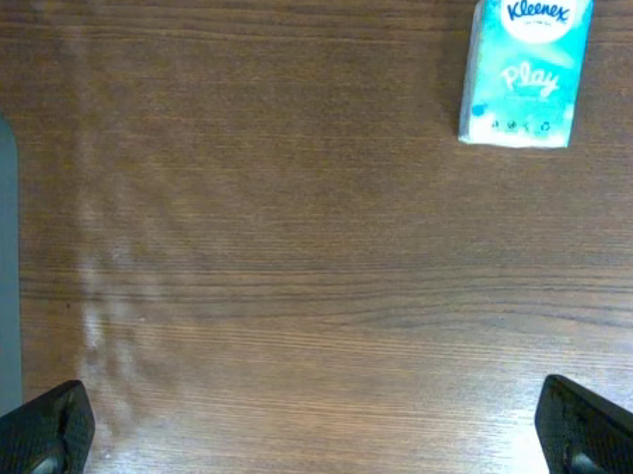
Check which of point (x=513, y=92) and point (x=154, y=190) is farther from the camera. Point (x=154, y=190)
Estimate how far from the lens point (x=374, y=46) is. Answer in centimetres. 26.1 cm
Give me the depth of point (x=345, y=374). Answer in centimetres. 29.7 cm
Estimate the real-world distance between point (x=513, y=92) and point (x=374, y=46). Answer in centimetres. 8.1 cm
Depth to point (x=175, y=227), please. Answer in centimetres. 29.0 cm
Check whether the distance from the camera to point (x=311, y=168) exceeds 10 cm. Yes
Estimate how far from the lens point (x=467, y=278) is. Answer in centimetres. 27.9 cm
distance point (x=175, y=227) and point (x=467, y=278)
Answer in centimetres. 18.5 cm
